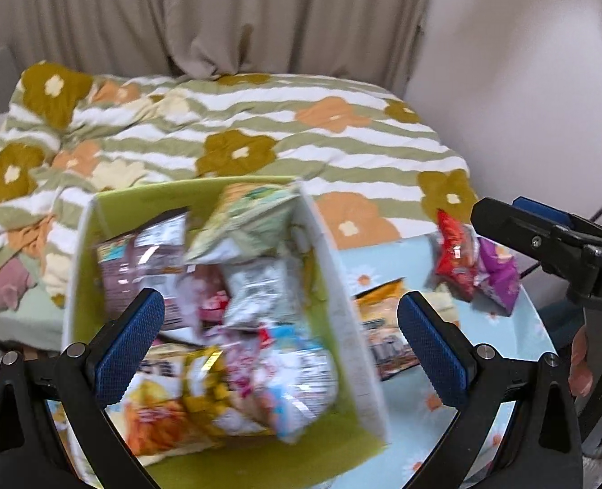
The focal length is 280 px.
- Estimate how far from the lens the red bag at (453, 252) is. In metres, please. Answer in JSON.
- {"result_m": 0.408}
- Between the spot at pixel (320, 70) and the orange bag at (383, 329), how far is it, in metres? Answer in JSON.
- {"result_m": 1.295}
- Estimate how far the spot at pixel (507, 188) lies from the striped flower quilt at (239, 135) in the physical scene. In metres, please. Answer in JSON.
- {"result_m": 1.081}
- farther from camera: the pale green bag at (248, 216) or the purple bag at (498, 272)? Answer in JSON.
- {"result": "purple bag"}
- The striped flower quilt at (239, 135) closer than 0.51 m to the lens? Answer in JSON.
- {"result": false}
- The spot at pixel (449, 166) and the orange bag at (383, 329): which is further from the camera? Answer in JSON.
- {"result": "spot at pixel (449, 166)"}
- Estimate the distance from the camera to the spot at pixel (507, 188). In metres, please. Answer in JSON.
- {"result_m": 0.915}
